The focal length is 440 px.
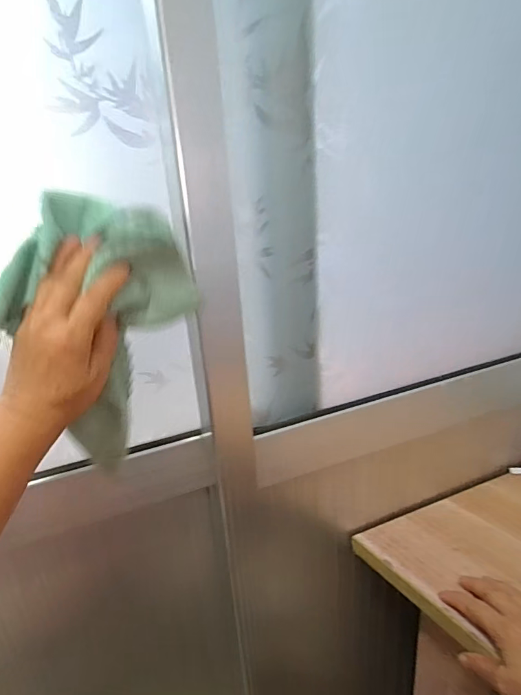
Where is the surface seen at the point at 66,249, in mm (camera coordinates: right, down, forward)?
(-161, -73, 362)

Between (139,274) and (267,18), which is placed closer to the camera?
(139,274)

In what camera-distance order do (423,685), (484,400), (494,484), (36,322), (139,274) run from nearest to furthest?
(36,322)
(139,274)
(423,685)
(494,484)
(484,400)

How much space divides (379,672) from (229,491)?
1.687ft

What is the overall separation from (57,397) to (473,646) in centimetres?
45.2

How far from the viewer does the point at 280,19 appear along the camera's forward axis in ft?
1.405

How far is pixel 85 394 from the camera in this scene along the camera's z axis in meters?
0.338

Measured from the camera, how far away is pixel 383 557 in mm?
521

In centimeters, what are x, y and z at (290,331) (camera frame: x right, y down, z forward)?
(2.6, -0.7, 48.5)

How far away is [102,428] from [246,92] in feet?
1.037

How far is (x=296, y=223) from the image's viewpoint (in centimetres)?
47.2

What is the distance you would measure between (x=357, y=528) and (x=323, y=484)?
98mm

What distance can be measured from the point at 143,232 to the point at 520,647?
0.466 m

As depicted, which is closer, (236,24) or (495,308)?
(236,24)

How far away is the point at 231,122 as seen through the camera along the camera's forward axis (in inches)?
16.26

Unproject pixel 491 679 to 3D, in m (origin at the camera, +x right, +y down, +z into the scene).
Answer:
(0.202, 0.297, 0.365)

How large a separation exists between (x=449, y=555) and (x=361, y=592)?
0.541ft

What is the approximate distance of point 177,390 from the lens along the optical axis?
454 millimetres

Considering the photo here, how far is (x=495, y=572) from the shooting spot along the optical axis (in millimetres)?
493

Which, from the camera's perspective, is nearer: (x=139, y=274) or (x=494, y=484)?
(x=139, y=274)

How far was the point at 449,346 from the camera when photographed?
96.3cm

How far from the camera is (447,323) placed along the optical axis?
966 millimetres

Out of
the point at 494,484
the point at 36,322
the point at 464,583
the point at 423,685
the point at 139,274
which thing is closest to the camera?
the point at 36,322
